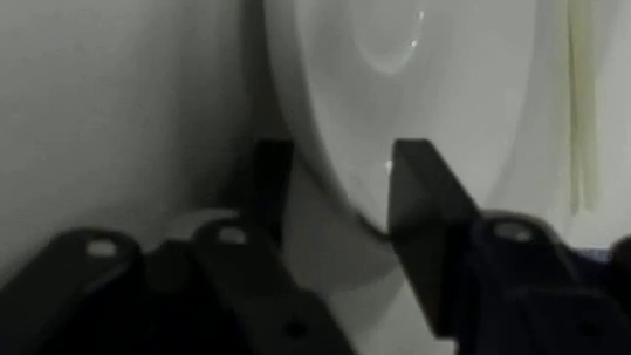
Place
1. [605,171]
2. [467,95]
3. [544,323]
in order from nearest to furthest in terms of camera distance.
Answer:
[544,323], [467,95], [605,171]

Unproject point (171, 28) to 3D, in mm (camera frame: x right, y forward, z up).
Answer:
(-25, 145, 26)

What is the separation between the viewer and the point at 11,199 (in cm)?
12.0

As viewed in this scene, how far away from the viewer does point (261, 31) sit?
169 millimetres

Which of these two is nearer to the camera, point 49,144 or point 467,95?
point 49,144

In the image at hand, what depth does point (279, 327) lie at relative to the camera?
0.102 meters

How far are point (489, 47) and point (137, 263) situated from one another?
0.468ft

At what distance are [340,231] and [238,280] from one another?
0.023m

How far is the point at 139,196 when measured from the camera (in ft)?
0.470

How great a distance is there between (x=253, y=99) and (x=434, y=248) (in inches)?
2.02

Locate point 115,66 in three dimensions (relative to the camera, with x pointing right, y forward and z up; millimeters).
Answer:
(-32, 134, 18)

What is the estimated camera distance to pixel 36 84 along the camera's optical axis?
121 mm

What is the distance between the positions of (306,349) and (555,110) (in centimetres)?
26.9

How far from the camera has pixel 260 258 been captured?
125 mm

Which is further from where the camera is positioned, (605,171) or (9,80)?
(605,171)

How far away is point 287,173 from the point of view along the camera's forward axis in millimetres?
164

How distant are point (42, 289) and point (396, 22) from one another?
12.1 cm

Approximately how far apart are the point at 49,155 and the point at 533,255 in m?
0.071

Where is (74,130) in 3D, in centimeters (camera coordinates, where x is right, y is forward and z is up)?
(-3.7, 12.8, 0.7)

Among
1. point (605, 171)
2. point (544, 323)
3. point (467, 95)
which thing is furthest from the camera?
point (605, 171)

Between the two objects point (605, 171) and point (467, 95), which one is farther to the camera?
point (605, 171)

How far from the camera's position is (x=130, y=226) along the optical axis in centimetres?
14.2

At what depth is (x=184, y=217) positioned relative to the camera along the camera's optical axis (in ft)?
0.475
